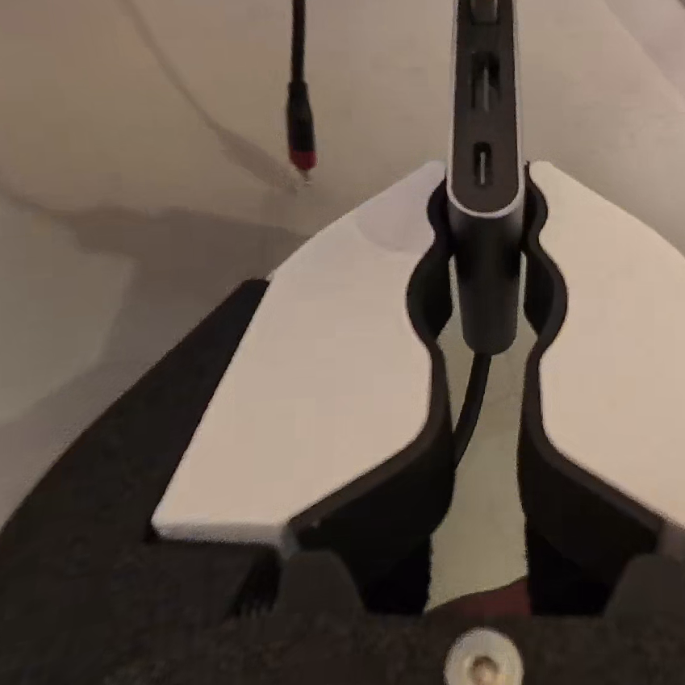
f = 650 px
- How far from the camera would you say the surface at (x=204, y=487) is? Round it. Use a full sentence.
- The surface at (x=204, y=487) has a depth from the camera of 7cm.
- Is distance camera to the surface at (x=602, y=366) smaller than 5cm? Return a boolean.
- false
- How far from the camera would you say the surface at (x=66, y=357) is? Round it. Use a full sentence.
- The distance from the camera to the surface at (x=66, y=357) is 18cm.
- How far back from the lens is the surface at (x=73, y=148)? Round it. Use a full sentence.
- Seen from the camera, the surface at (x=73, y=148) lies at a depth of 20cm.
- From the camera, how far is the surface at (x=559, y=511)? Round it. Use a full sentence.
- From the viewpoint of this photo, the surface at (x=559, y=511) is 7cm away.
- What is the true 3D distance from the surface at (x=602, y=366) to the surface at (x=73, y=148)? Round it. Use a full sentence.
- A straight line from the surface at (x=602, y=366) to the surface at (x=73, y=148) would be 17cm long.
